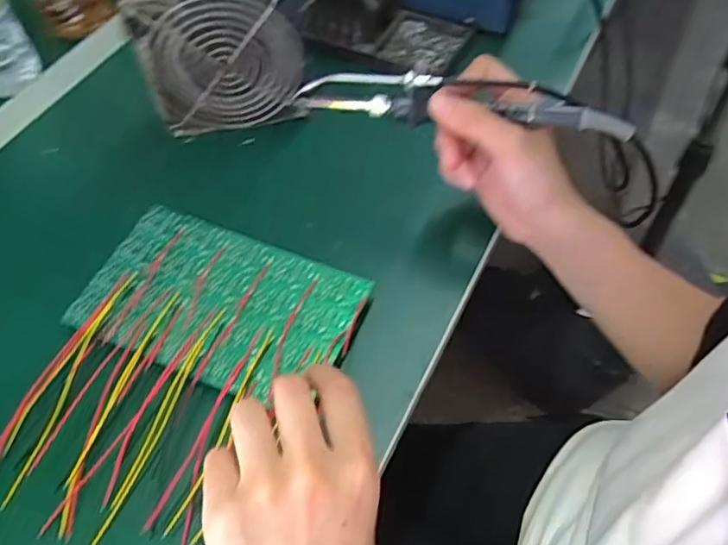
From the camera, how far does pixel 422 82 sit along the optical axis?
36.7 centimetres

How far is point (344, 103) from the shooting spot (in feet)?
1.273

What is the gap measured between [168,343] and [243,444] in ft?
0.464

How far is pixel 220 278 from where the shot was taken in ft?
1.309

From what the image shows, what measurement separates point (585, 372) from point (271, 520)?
0.944 m

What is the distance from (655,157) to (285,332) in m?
1.260

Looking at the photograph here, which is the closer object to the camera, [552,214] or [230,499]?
[230,499]

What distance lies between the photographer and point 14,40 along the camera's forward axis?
1.817ft

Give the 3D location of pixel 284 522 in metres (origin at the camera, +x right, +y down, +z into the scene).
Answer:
(-0.031, 0.098, 0.235)

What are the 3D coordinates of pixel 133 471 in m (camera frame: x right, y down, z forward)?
(-0.130, 0.113, 0.338)

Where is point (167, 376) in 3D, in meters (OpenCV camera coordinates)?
(-0.119, 0.063, 0.361)

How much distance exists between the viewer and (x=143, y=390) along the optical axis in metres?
0.357

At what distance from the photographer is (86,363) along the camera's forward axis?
363 millimetres

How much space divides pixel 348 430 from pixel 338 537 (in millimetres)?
42

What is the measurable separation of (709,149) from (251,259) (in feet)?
2.618

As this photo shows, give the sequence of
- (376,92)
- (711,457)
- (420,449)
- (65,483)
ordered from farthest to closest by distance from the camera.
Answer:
1. (420,449)
2. (376,92)
3. (65,483)
4. (711,457)

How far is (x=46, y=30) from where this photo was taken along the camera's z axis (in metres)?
0.646

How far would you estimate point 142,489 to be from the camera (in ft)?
1.095

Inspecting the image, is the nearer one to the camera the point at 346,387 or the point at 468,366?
the point at 346,387

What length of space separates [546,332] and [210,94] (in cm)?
75.8

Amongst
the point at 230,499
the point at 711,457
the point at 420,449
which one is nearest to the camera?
the point at 230,499

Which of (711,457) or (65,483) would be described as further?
(65,483)

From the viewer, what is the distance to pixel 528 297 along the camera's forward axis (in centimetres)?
100.5
